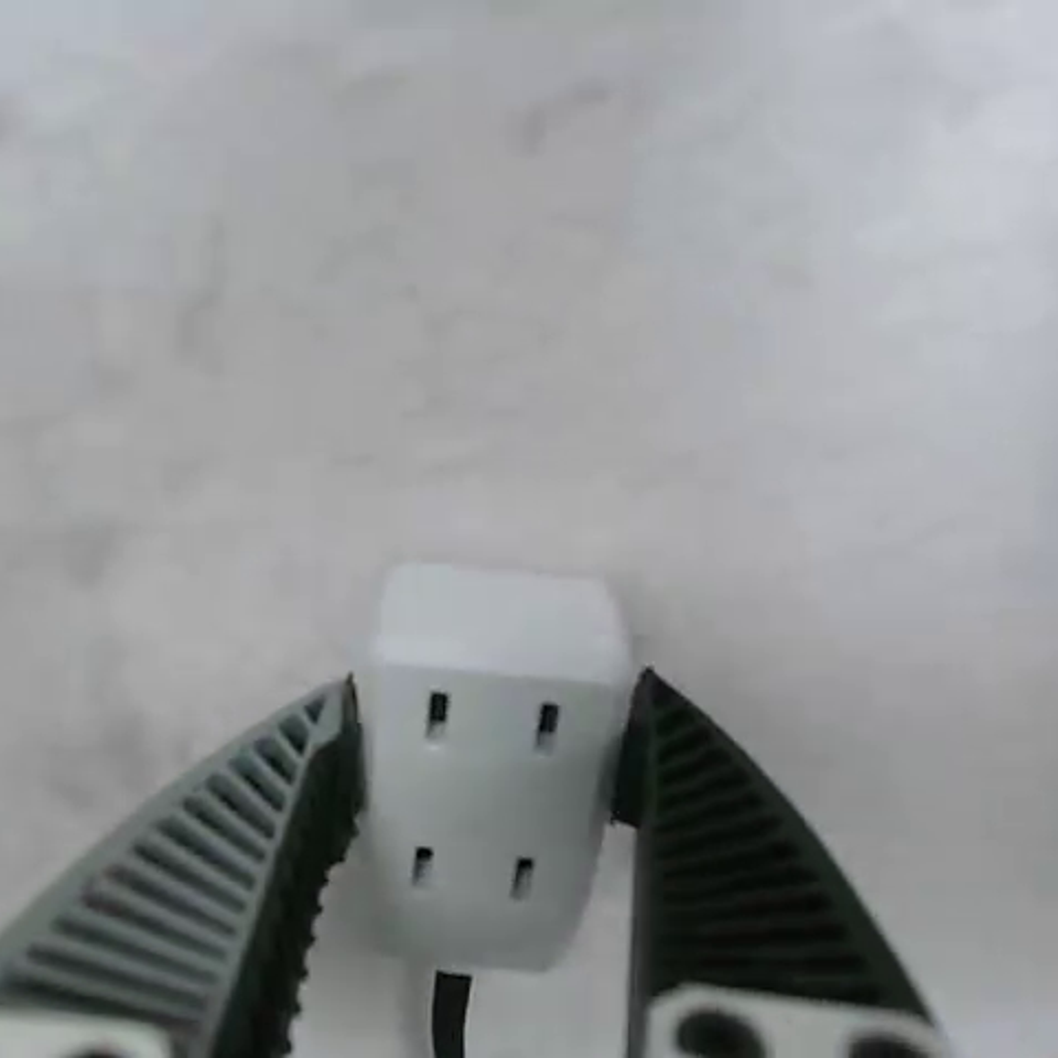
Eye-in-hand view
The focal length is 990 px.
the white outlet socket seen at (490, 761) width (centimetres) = 2.7
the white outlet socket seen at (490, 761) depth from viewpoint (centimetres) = 11.0
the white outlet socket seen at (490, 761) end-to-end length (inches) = 1.9
